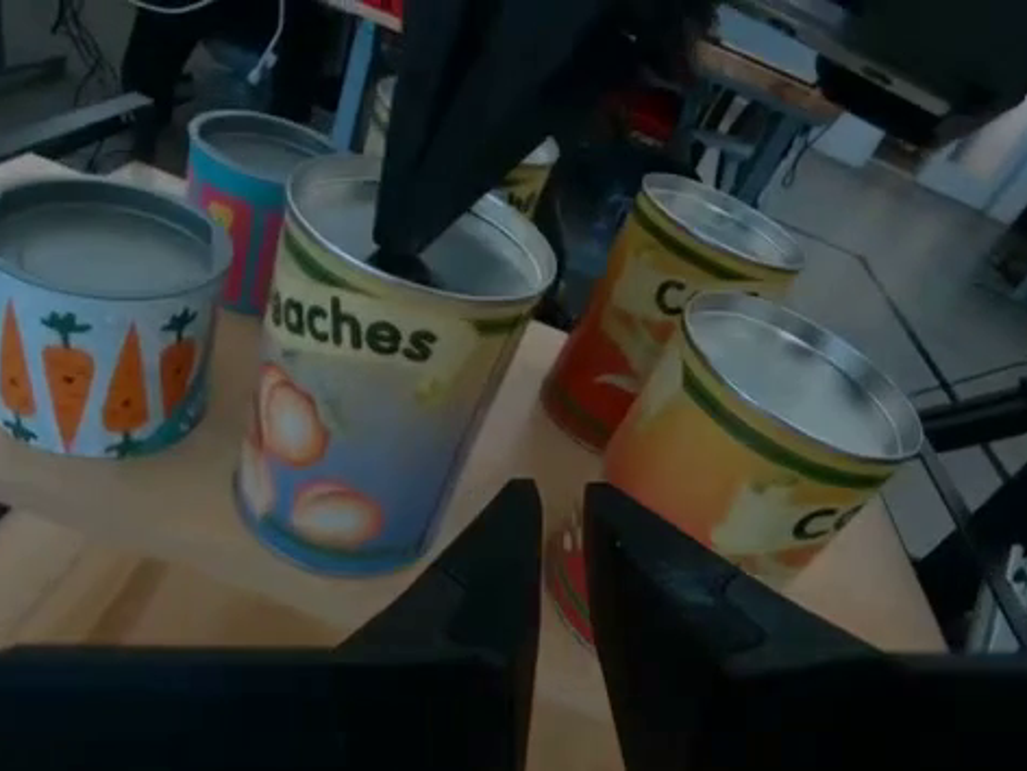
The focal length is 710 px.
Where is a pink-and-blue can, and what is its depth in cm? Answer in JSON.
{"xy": [253, 170], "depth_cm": 25.9}
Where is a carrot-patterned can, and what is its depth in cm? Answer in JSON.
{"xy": [96, 310], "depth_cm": 17.1}
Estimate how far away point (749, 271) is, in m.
0.242
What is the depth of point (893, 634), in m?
0.275
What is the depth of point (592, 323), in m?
0.286
